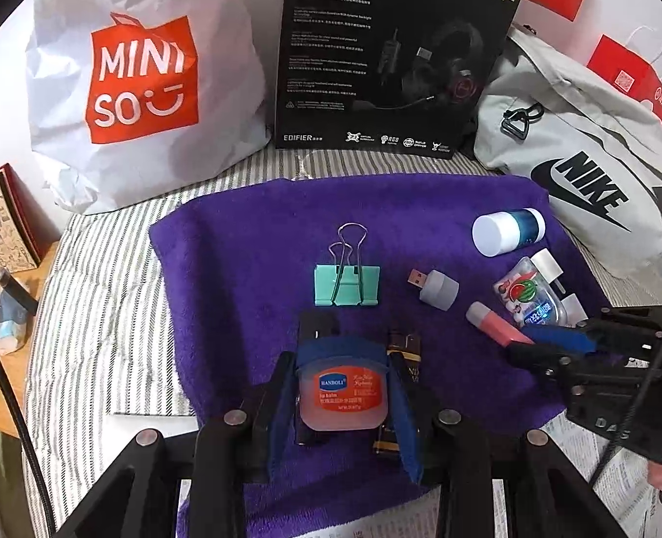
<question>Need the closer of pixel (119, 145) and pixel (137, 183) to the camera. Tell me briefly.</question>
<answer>Pixel (119, 145) is the nearer one.</answer>
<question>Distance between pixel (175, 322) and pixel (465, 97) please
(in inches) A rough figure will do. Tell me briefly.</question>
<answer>roughly 13 inches</answer>
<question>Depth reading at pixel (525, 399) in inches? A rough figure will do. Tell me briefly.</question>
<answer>It's roughly 7 inches from the lens.</answer>
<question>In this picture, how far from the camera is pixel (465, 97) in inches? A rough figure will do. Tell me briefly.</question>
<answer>That's 10 inches.</answer>
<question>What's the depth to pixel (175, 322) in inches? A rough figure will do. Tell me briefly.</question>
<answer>That's 6 inches.</answer>
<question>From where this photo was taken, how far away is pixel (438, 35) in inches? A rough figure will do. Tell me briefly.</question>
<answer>About 8 inches.</answer>
